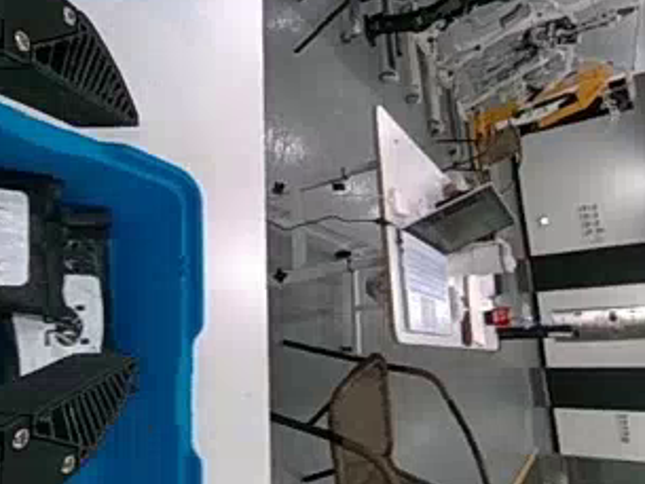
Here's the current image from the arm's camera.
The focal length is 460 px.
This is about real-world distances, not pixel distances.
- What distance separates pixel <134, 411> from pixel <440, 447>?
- 11.9 feet.
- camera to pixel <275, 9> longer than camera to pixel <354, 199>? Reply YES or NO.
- NO.
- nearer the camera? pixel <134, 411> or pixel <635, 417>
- Pixel <134, 411>.
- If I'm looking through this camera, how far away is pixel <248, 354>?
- 1.6 feet.
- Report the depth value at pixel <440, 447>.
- 11.5 feet.
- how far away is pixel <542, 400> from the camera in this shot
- 25.2 feet.
